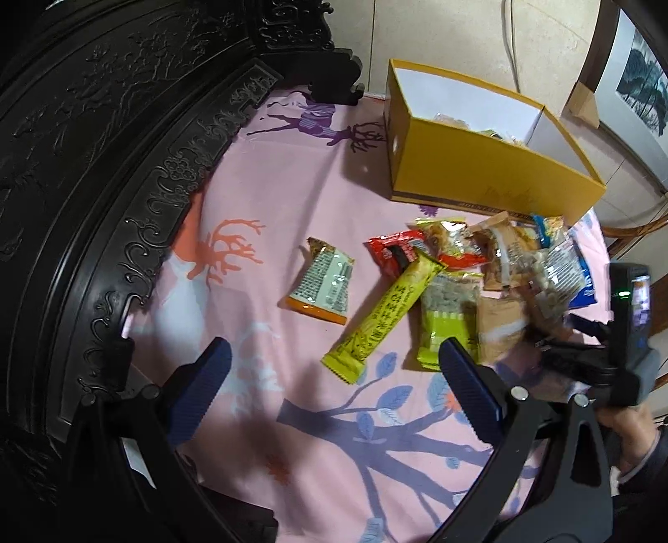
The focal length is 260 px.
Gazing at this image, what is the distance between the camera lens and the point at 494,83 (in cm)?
36.2

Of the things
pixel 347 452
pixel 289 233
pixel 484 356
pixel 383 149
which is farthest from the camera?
pixel 383 149

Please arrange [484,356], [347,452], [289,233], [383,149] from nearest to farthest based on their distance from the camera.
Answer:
[347,452], [484,356], [289,233], [383,149]

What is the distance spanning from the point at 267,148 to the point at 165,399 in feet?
1.25

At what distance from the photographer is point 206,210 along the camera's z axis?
0.28 meters

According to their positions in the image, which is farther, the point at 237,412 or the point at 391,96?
the point at 391,96

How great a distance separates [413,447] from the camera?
184 mm

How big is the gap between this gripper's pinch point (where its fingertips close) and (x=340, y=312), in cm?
10.9

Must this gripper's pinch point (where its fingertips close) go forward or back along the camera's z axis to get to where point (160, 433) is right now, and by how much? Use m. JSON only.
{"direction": "back", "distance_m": 0.084}

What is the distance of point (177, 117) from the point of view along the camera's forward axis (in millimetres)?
229

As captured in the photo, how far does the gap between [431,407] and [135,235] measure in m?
0.32

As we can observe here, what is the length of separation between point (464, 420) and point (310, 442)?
14.7cm

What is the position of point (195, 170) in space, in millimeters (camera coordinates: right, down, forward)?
(-157, -109, 249)

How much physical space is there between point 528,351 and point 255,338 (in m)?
0.29

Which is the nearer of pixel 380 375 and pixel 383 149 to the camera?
pixel 380 375

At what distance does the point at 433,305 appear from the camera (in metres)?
0.22

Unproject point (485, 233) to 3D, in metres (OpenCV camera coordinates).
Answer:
(0.177, -0.037, 0.260)

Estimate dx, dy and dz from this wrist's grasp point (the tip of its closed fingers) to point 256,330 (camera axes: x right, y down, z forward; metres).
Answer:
(-0.068, 0.023, 0.087)

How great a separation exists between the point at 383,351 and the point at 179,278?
233 millimetres

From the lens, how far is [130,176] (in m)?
0.19

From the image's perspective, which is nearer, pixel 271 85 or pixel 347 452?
pixel 347 452

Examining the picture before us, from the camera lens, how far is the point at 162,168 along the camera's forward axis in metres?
0.22

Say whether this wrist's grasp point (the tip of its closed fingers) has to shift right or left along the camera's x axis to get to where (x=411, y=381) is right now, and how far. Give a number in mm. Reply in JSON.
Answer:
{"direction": "right", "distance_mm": 73}

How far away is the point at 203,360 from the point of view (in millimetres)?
85

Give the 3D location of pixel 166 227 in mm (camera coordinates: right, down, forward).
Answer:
(-166, -39, 216)

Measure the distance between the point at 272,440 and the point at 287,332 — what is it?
106 mm

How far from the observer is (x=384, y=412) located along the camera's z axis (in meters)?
0.20
